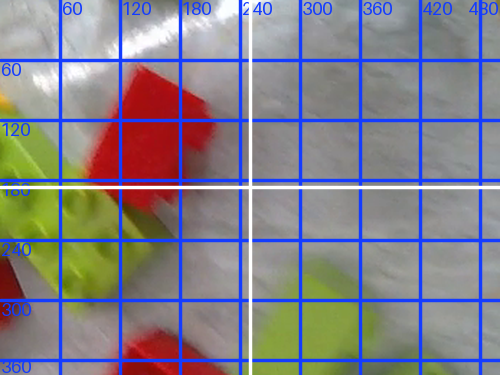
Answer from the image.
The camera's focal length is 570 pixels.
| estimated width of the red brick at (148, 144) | 2.2 centimeters. |
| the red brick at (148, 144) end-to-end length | 3.1 centimeters. |
